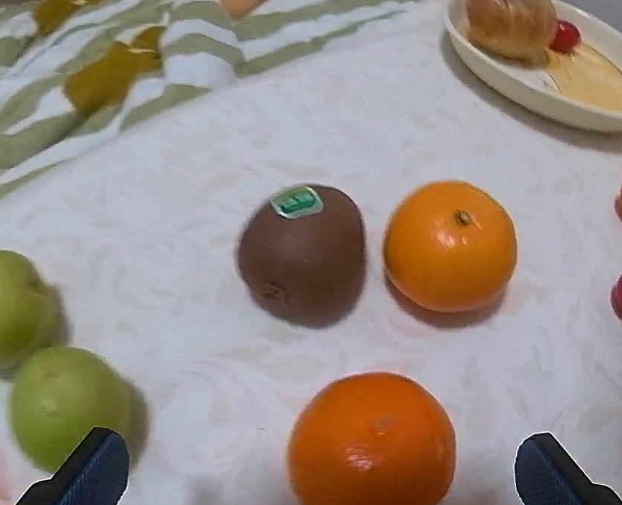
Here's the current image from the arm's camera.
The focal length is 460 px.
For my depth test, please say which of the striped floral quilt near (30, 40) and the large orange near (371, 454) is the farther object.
striped floral quilt

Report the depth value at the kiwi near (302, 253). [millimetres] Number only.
178

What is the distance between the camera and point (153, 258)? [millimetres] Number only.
224

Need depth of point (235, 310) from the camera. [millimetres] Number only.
206

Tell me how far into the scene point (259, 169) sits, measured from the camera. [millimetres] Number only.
258

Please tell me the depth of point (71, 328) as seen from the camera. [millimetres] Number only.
201

